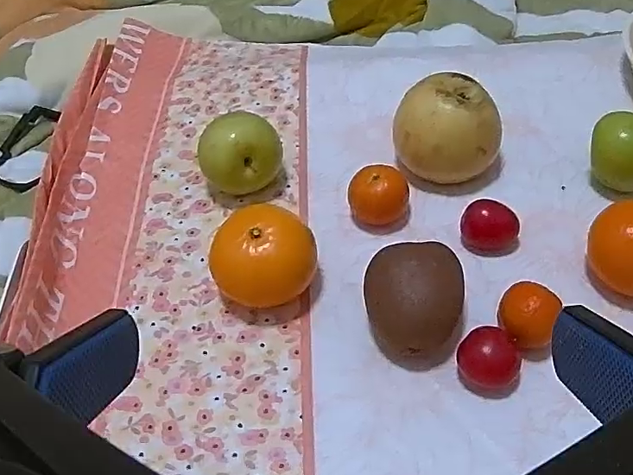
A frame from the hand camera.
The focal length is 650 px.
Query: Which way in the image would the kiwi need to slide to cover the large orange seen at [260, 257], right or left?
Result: left
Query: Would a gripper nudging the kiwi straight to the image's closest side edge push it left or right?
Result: right
